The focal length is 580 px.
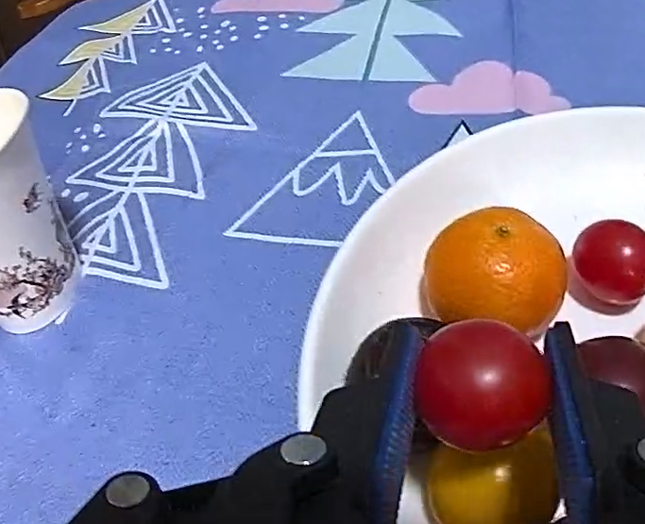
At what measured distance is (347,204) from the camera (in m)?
0.255

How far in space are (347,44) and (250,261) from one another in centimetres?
16.8

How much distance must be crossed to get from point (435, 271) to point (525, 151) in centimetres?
8.0

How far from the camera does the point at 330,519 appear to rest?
0.077 m

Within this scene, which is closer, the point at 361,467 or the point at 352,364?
the point at 361,467

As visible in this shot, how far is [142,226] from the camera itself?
0.877ft

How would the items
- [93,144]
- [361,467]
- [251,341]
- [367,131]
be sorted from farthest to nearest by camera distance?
[93,144], [367,131], [251,341], [361,467]

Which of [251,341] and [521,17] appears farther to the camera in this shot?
[521,17]

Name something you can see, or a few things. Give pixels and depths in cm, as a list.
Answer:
- red tomato (481, 383): 10.2 cm
- white plate (639, 149): 22.1 cm

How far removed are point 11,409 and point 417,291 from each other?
0.174 m

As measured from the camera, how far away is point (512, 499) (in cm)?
12.6

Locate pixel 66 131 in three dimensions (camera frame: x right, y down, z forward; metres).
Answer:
(-0.162, -0.073, 0.328)

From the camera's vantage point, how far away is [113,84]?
1.138 ft

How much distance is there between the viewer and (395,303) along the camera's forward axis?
195mm

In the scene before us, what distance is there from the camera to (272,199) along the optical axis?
0.868 feet

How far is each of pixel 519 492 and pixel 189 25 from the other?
0.374 m

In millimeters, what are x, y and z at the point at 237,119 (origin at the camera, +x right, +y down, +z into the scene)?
(-48, -75, 309)

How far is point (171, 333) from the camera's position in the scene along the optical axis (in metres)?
0.225
